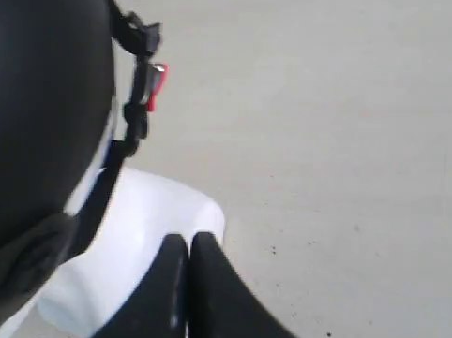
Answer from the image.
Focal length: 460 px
[INFO] wrist image vertical delta from the gripper axis to the red buckle seen at <157, 86>: Up 0.009 m
[INFO] L/R of the red buckle seen at <157, 86> w.r.t. gripper: Left
[INFO] the red buckle seen at <157, 86> along-axis offset from the fingertips: 0.162 m
